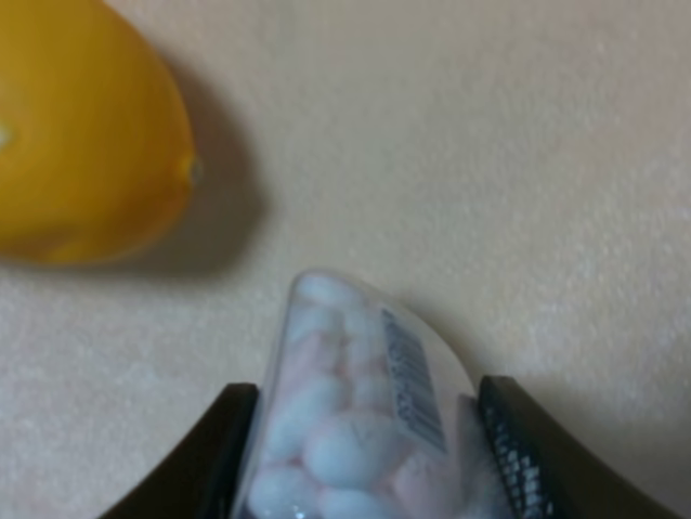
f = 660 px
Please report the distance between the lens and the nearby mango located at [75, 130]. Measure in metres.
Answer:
0.10
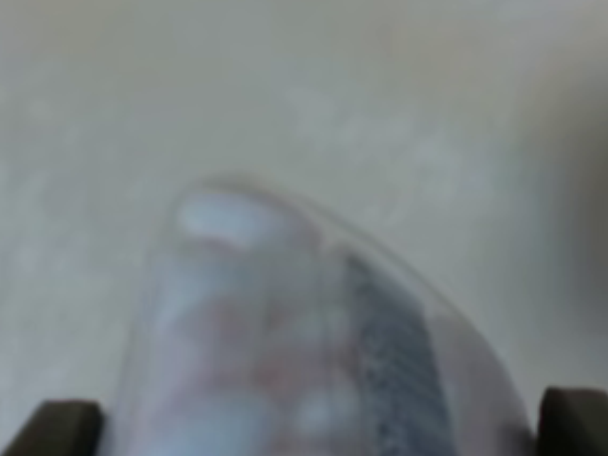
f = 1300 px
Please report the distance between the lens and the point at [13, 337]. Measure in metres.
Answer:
0.22
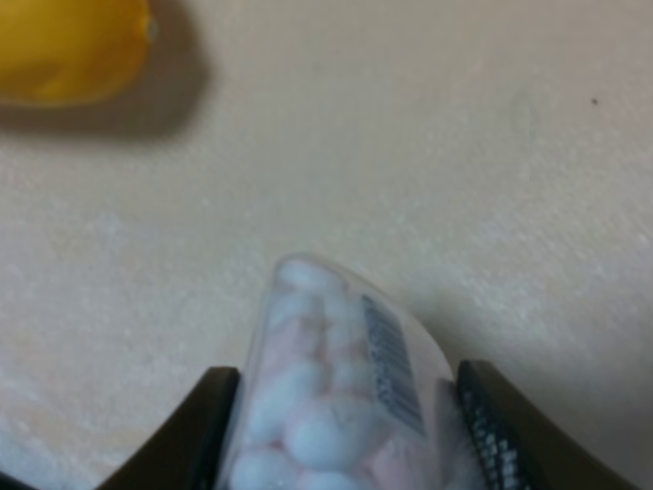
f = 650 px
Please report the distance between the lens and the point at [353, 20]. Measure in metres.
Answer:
0.18
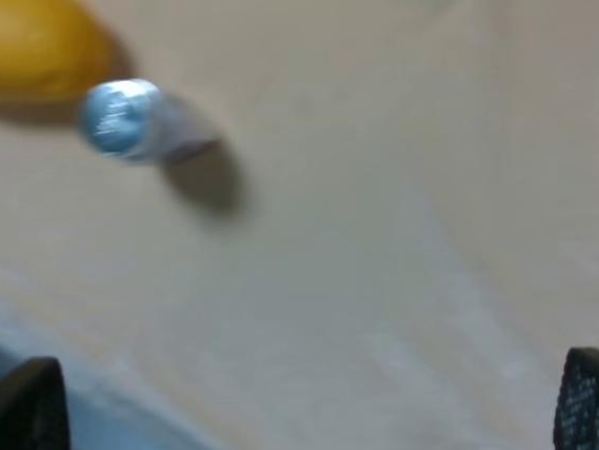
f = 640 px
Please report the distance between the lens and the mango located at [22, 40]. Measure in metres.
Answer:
0.29
